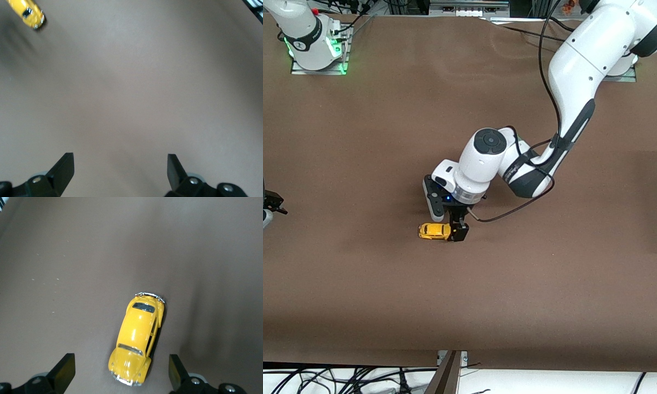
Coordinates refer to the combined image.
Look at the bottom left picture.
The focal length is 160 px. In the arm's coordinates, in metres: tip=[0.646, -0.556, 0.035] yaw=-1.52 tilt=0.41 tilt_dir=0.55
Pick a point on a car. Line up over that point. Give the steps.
Car: pixel (137, 339)
Where the gripper would land: (124, 357)
Error right in the picture ≈ 0.016 m
Error up in the picture ≈ 0.018 m
Picture right, in the arm's axes = (cos(yaw), sin(yaw)) = (cos(-1.52), sin(-1.52)) = (0.051, -0.999)
Picture up, in the arm's axes = (-sin(yaw), cos(yaw)) = (0.999, 0.051)
Move = error right × picture right + error up × picture up = 0.016 × (0.051, -0.999) + 0.018 × (0.999, 0.051) = (0.019, -0.015) m
New position = tip + move = (0.646, -0.556) + (0.019, -0.015) = (0.665, -0.571) m
Distance to move = √(0.019² + (-0.015)²) = 0.024 m
Lined up before the move (within 0.02 m)? 0.024 ≥ 0.02, so no
